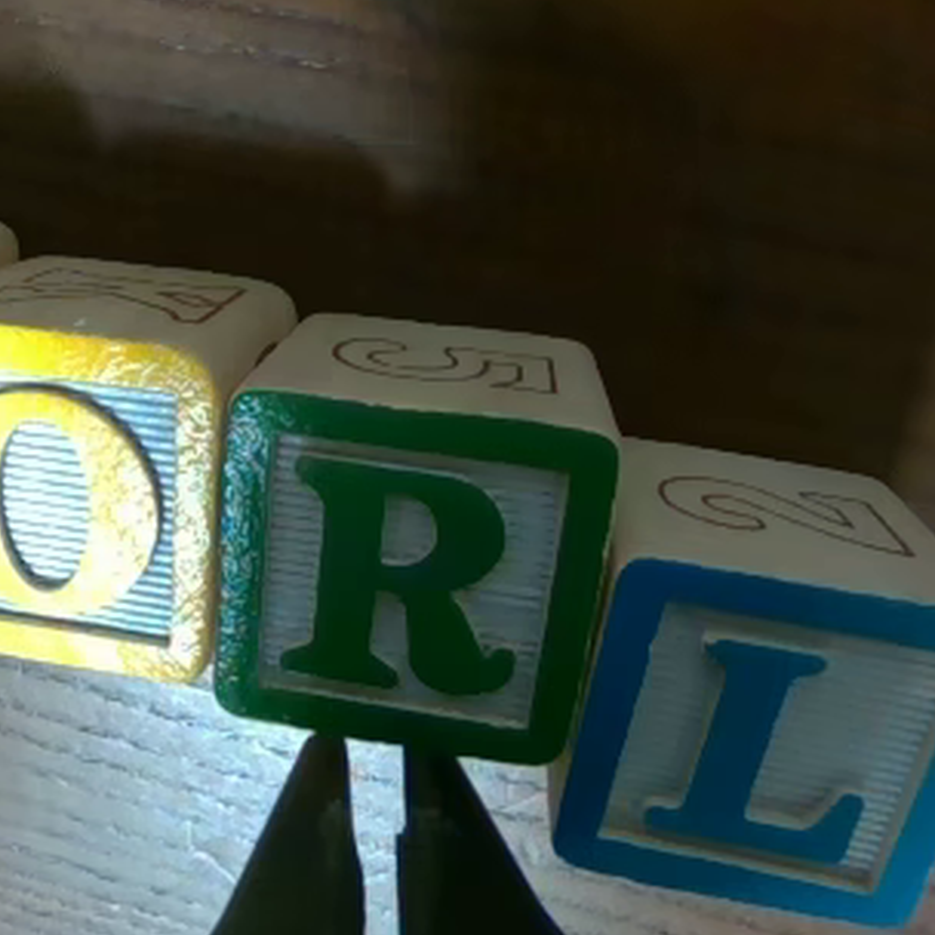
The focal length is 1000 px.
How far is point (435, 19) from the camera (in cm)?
9.4
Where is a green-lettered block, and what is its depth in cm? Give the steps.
Position in the image: (422, 435)
Edges: (227, 509), (605, 559)
Size in the image = √((605 − 227)² + (559 − 509)²) = 381 px
Physical size ≈ 2.9 cm
Depth = focal length × physical size / size in the image = 1000 × 2.9 / 381 = 7.6 cm
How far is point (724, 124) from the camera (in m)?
0.093
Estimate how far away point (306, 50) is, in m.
0.096
